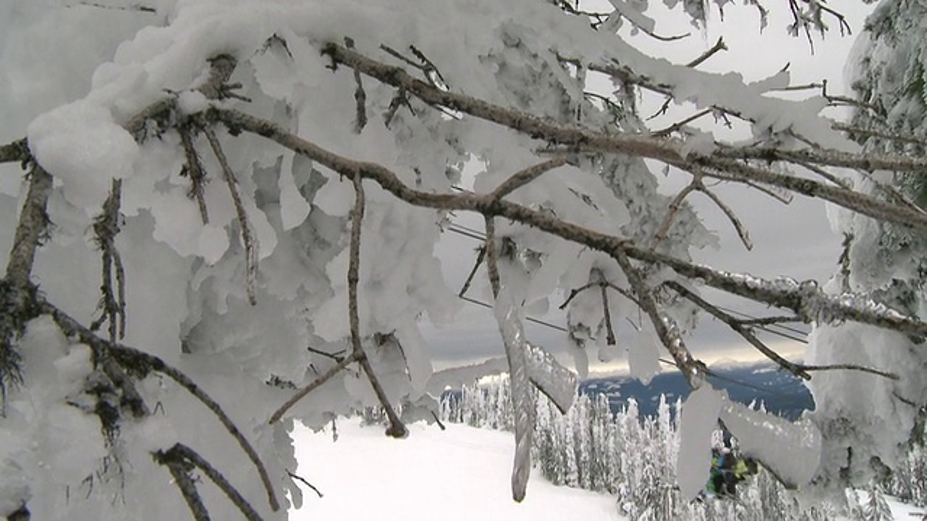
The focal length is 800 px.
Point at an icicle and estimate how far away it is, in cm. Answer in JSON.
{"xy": [517, 390], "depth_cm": 61.7}
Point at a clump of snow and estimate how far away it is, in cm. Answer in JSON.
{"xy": [697, 439], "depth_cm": 71.0}
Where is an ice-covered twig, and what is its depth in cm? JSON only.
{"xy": [354, 308], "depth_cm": 69.1}
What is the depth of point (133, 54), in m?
0.865
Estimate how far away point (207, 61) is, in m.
0.891
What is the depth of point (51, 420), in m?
0.615
